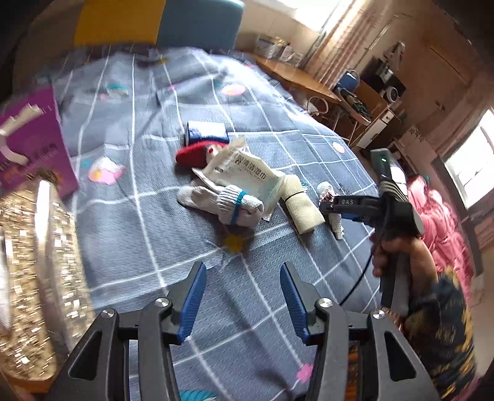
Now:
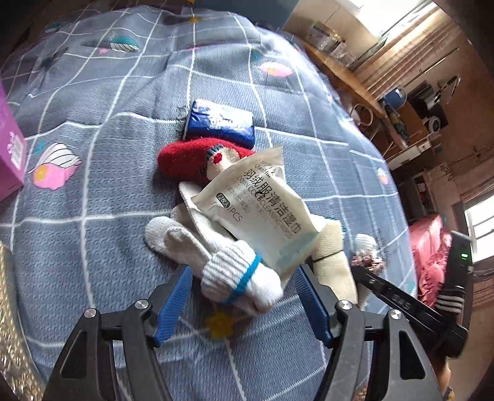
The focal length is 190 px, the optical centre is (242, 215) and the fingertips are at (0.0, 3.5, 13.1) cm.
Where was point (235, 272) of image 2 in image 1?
[233, 195]
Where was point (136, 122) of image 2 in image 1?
[155, 141]
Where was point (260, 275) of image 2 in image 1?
[247, 197]
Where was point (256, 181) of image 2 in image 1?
[234, 156]
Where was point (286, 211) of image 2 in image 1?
[254, 167]
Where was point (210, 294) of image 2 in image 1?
[223, 213]
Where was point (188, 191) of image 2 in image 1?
[198, 170]
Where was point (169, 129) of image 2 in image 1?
[175, 142]
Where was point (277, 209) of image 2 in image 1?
[249, 167]
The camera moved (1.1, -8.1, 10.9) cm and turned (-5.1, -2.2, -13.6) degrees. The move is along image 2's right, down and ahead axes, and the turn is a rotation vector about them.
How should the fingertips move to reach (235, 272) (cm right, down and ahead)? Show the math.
Same point in image 1: (233, 195)
Lens distortion: small
Without the rotation = (233, 195) rotated by (5.1, 2.2, 13.6) degrees = (247, 177)
Shift in y = 177 − 272 = -95 px
Pixels from centre = 177 − 215 = -38 px
Depth = (focal length × move down − pixels from centre × move ahead) / shift = (190 × (-8.1) − (-38) × 10.9) / (-95) = (-1539 − (-414.2)) / (-95) = -1124.8 / (-95) = 11.8 cm
Right of the camera = (x − centre x) × depth / focal length = (235 − 242) × 11.8 / 190 = -0.4 cm
Down from the camera = (y − centre y) × depth / focal length = (272 − 215) × 11.8 / 190 = 3.5 cm
From the fingertips = (right, down, depth) − fingertips = (-0.4, 3.5, 11.8) − (0.0, 3.5, 13.1) = (-0.4, 0.0, -1.3) cm
Would the fingertips close on that exact spot? yes
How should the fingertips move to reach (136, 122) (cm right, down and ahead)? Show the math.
Same point in image 1: (155, 141)
Lens distortion: too large to triangulate
Depth ≈ 15.7 cm
Right of the camera ≈ -10.9 cm
Down from the camera ≈ -9.6 cm
From the fingertips = (right, down, depth) − fingertips = (-10.9, -9.6, 15.7) − (0.0, 3.5, 13.1) = (-10.9, -13.1, 2.6) cm
Would the fingertips close on that exact spot? no
